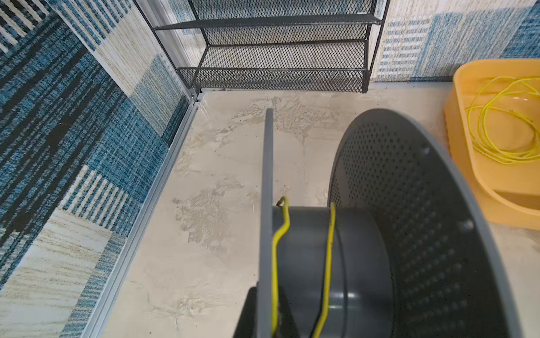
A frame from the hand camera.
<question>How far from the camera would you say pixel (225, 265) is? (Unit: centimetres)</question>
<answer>around 33.8 centimetres</answer>
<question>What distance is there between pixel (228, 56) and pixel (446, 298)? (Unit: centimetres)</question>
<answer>around 50.9 centimetres</answer>
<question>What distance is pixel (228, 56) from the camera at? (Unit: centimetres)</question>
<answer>around 48.4 centimetres</answer>
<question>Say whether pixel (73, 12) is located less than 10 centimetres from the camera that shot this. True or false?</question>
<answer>false</answer>
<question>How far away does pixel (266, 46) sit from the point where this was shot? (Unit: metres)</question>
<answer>around 0.460 metres</answer>
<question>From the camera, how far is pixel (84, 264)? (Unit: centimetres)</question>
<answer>around 36.8 centimetres</answer>
